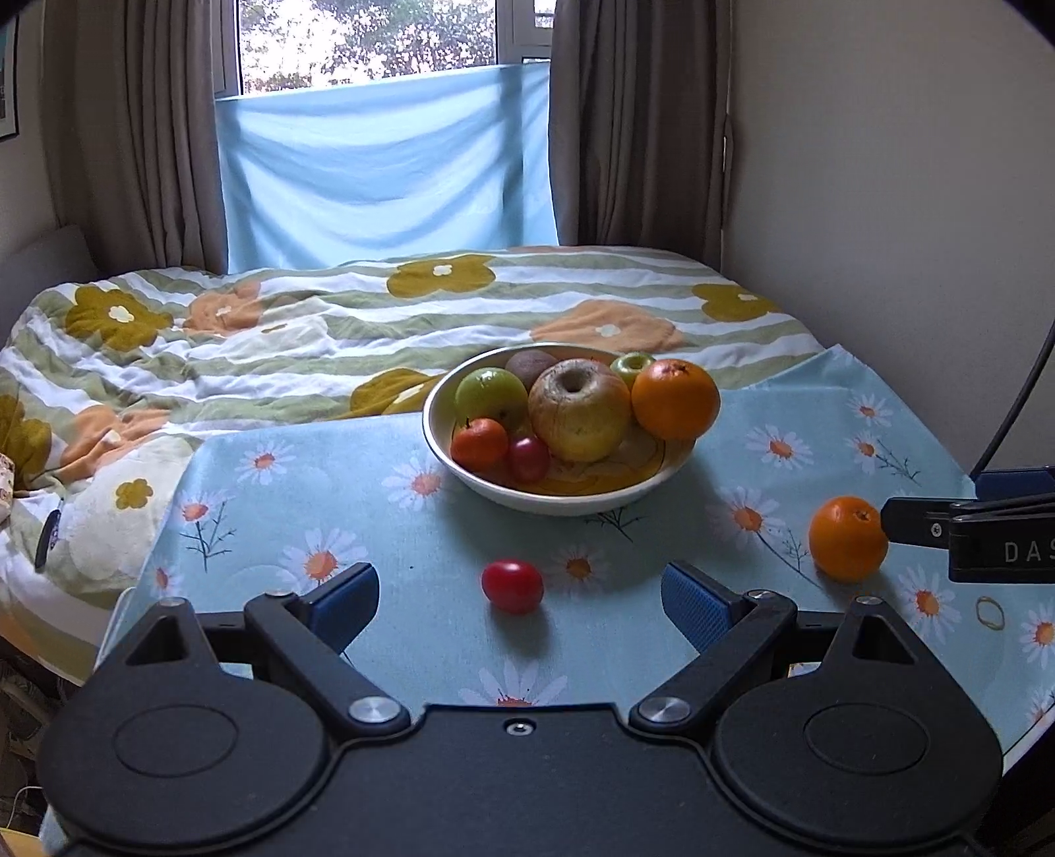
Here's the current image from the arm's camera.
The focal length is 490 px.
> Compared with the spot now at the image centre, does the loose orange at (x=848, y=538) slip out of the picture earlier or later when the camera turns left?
Earlier.
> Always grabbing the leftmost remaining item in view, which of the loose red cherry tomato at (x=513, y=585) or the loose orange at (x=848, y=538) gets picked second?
The loose orange.
